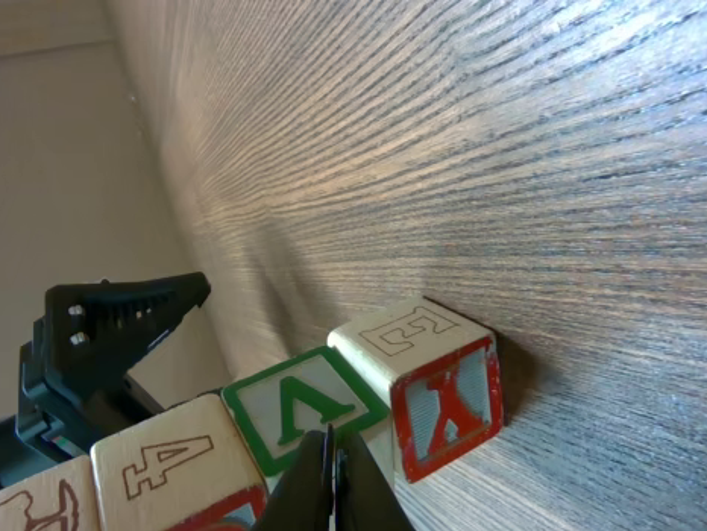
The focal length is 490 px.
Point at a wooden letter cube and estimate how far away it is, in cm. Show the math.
Pixel: (421, 351)
Endpoints: (392, 306), (471, 448)
Apparent size = sqrt((471 - 392)**2 + (448 - 306)**2) = 162 px
Actual size ~ 4.0 cm
Distance from the camera = focal length * actual size / apparent size = 490 * 4.0 / 162 = 12.1 cm
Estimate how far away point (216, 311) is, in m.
0.60
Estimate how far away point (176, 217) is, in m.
0.64
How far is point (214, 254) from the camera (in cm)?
45.4
